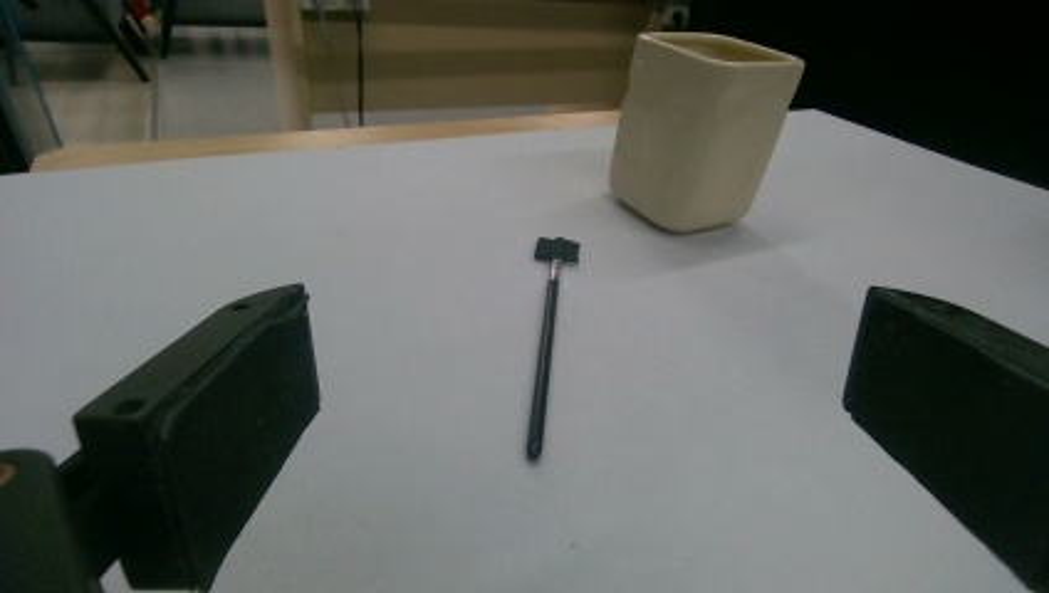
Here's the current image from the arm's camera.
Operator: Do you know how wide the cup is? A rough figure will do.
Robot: 4 inches
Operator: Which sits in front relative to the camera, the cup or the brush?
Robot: The brush
